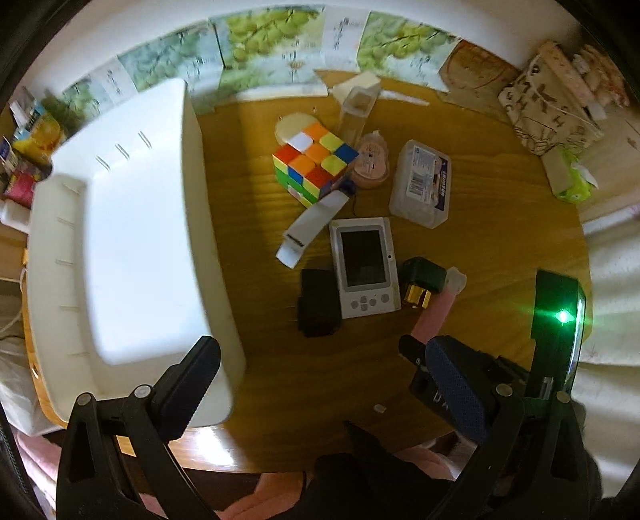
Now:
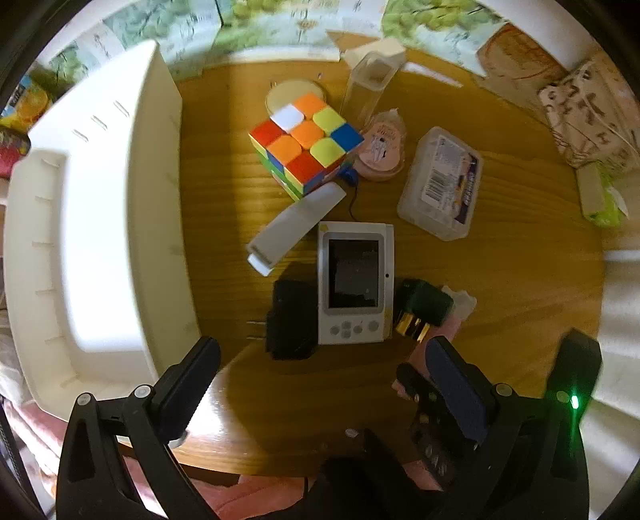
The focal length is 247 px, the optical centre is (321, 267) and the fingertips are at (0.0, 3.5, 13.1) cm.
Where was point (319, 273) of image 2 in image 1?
[336, 260]
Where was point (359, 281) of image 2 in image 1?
[368, 263]
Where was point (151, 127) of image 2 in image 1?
[189, 149]
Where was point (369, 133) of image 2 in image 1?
[359, 150]
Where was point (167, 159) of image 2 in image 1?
[200, 179]
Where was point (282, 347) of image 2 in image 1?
[312, 325]
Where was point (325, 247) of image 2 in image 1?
[338, 238]
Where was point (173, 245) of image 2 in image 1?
[212, 250]
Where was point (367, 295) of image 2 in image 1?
[376, 273]
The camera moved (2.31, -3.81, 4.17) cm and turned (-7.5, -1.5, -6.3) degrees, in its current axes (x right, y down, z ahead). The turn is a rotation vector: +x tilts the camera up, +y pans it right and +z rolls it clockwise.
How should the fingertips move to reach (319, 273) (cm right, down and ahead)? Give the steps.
In image 1: (336, 260)
Lens distortion: small
Corrected for the turn = (336, 260) rotated by (7.5, 1.5, 6.3) degrees = (345, 229)
Disparity in y = 229 - 273 = -44 px
Pixels from centre = 229 - 267 = -38 px
Depth = (focal length * move down - pixels from centre * move ahead) / disparity = (247 * (-3.81) - (-38) * 4.17) / (-44) = (-941.07 - (-158.46)) / (-44) = -782.61 / (-44) = 17.8 cm
Right of the camera = (x - centre x) * depth / focal length = (319 - 321) * 17.8 / 247 = -0.1 cm
Down from the camera = (y - centre y) * depth / focal length = (273 - 267) * 17.8 / 247 = 0.4 cm
From the fingertips = (right, down, depth) - fingertips = (-0.1, 0.4, 17.8) - (0.0, 3.5, 13.1) = (-0.1, -3.1, 4.7) cm
Between the fingers? no
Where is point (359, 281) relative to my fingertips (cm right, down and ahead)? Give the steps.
In image 1: (368, 263)
Lens distortion: small
Corrected for the turn = (368, 263) rotated by (7.5, 1.5, 6.3) degrees = (377, 236)
Disparity in y = 236 - 281 = -45 px
Pixels from centre = 236 - 267 = -31 px
Depth = (focal length * move down - pixels from centre * move ahead) / disparity = (247 * (-3.81) - (-31) * 4.17) / (-45) = (-941.07 - (-129.27)) / (-45) = -811.8 / (-45) = 18.0 cm
Right of the camera = (x - centre x) * depth / focal length = (359 - 321) * 18.0 / 247 = 2.8 cm
Down from the camera = (y - centre y) * depth / focal length = (281 - 267) * 18.0 / 247 = 1.0 cm
From the fingertips = (right, down, depth) - fingertips = (2.8, 1.0, 18.0) - (0.0, 3.5, 13.1) = (2.8, -2.5, 4.9) cm
Between the fingers? no
